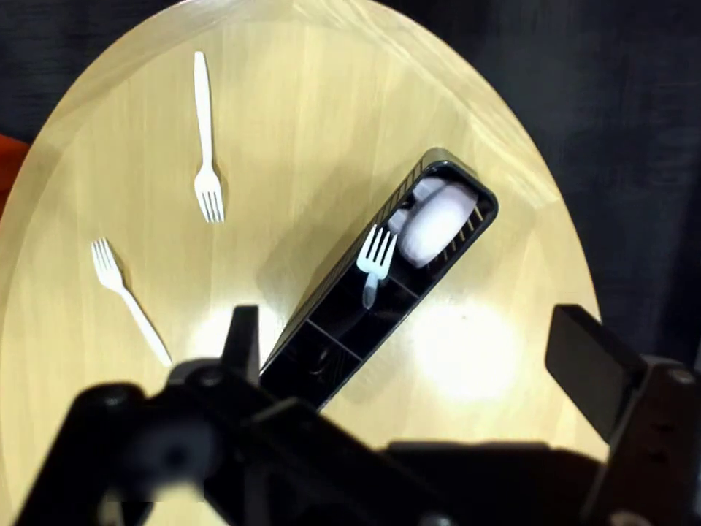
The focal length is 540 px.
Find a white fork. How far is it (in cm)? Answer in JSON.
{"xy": [207, 188], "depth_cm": 51.5}
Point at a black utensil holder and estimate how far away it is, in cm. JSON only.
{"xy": [334, 333], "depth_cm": 44.6}
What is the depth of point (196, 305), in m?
0.577
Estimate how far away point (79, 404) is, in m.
0.106
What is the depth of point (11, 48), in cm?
109.7
